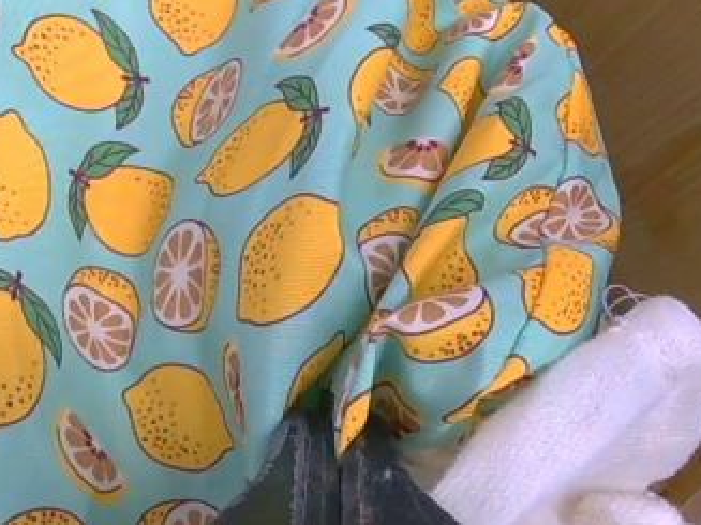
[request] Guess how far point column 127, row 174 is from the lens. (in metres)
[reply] ~0.16 metres
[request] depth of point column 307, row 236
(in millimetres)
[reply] ~136 millimetres
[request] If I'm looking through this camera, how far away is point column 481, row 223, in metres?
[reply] ~0.14 metres
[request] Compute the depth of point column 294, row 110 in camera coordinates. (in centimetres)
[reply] ~15 centimetres
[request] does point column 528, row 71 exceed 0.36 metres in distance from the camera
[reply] no
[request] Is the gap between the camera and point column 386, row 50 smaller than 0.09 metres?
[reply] no
